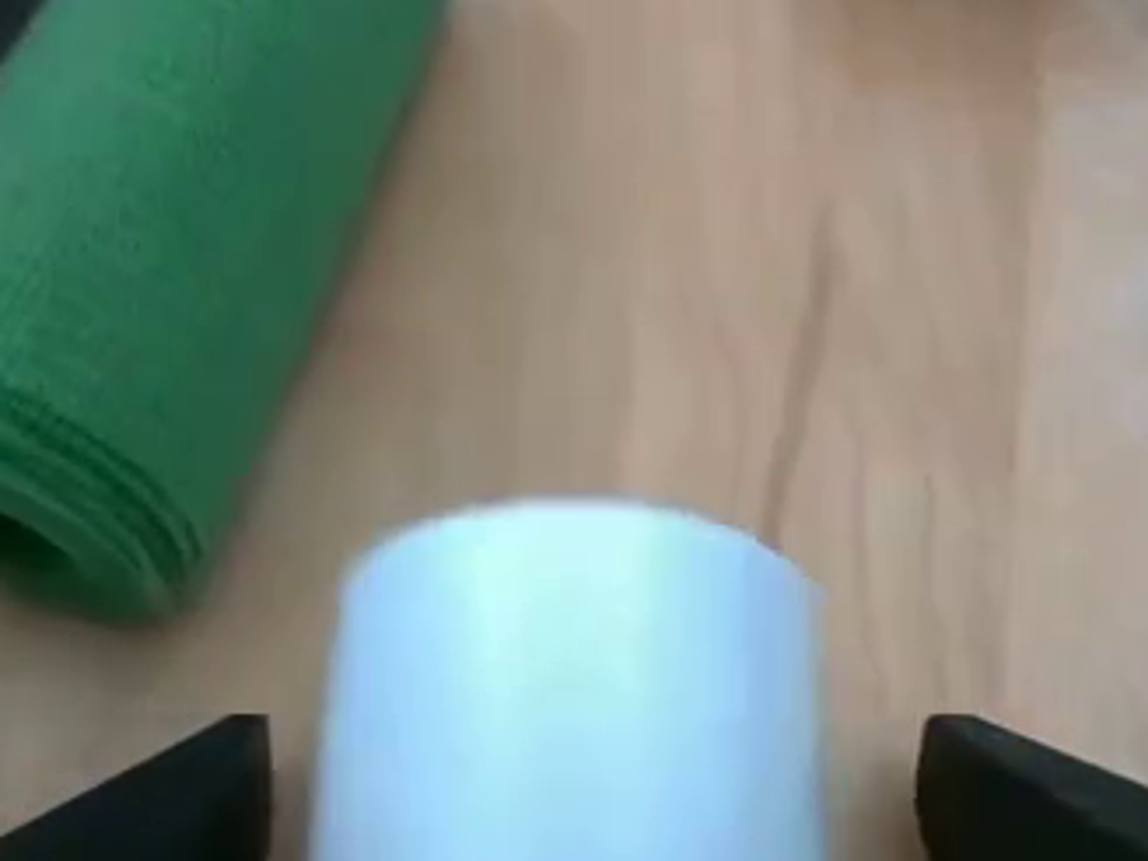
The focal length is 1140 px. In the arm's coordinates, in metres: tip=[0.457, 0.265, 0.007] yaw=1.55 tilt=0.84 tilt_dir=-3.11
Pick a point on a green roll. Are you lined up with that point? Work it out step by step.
Green roll: at (145, 264)
Going straight down, the gripper lands at: (593, 759)
Error right in the picture ≈ -0.040 m
Error up in the picture ≈ 0.036 m
Picture right, in the arm's axes = (cos(yaw), sin(yaw)) = (cos(1.55), sin(1.55)) = (0.021, 1.000)
Picture up, in the arm's axes = (-sin(yaw), cos(yaw)) = (-1.000, 0.021)
Move = error right × picture right + error up × picture up = -0.040 × (0.021, 1.000) + 0.036 × (-1.000, 0.021) = (-0.037, -0.039) m
Goal = tip + move = (0.457, 0.265) + (-0.037, -0.039) = (0.420, 0.226) m
Length of the move = √((-0.037)² + (-0.039)²) = 0.054 m
Lined up (within 0.02 m)? 0.054 ≥ 0.02, so no
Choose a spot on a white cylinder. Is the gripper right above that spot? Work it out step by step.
White cylinder: at (565, 855)
Going straight down, the gripper lands at: (593, 759)
Error right in the picture ≈ -0.004 m
Error up in the picture ≈ -0.016 m
Picture right, in the arm's axes = (cos(yaw), sin(yaw)) = (cos(1.55), sin(1.55)) = (0.021, 1.000)
Picture up, in the arm's axes = (-sin(yaw), cos(yaw)) = (-1.000, 0.021)
Move = error right × picture right + error up × picture up = -0.004 × (0.021, 1.000) + (-0.016) × (-1.000, 0.021) = (0.016, -0.004) m
Goal = tip + move = (0.457, 0.265) + (0.016, -0.004) = (0.473, 0.261) m
Length of the move = √(0.016² + (-0.004)²) = 0.016 m
Lined up (within 0.02 m)? 0.016 < 0.02, so yes
